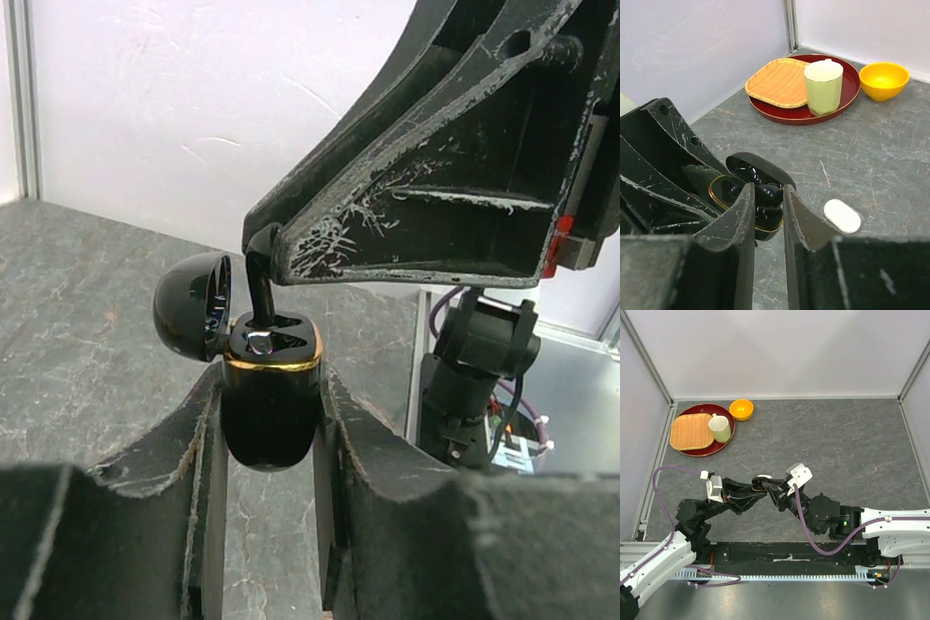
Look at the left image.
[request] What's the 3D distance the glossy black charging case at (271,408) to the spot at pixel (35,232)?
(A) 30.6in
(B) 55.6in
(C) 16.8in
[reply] A
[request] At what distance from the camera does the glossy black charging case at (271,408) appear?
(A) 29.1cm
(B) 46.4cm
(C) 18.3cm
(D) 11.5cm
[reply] D
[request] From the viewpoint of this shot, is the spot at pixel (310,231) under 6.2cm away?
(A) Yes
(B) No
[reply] B
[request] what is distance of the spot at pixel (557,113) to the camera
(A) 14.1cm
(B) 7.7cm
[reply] A
